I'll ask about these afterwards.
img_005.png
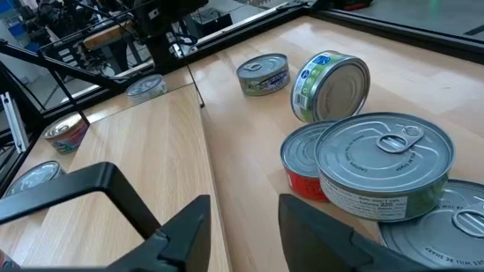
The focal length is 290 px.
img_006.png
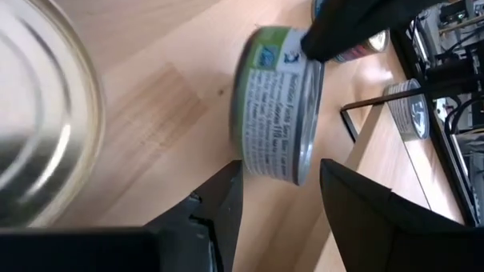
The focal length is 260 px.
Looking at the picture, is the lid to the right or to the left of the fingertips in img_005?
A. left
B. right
B
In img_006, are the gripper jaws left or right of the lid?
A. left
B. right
B
